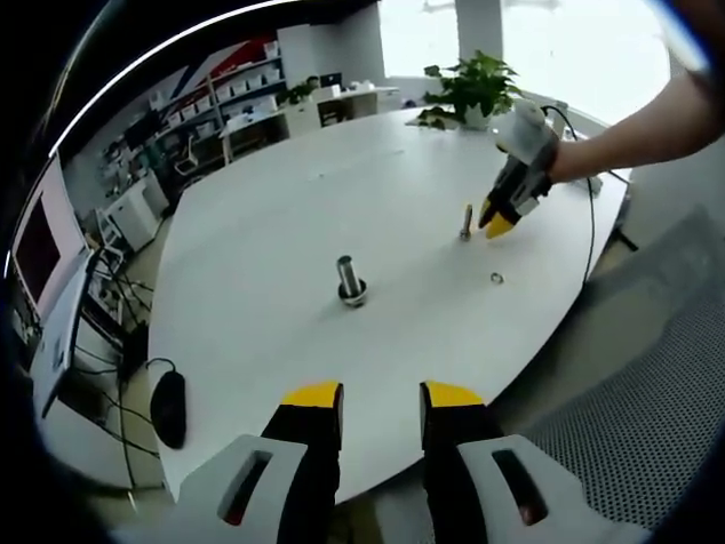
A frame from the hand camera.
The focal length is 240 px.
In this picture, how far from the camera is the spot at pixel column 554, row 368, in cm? around 19 cm
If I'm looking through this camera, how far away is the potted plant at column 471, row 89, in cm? around 61 cm
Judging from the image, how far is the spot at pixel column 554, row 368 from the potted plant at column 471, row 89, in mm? around 882 mm
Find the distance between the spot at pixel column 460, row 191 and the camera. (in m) around 0.45 m
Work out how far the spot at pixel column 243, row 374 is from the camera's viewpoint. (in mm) around 253 mm
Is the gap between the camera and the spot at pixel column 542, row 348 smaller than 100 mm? nope
